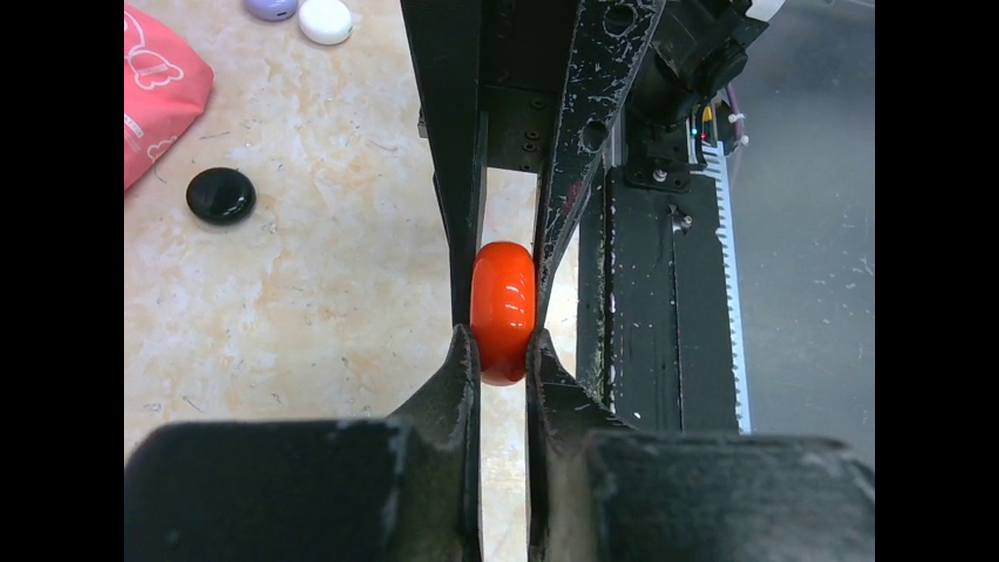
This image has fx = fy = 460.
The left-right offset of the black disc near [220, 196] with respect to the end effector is 0.23 m to the left.
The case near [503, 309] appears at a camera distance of 0.13 m.
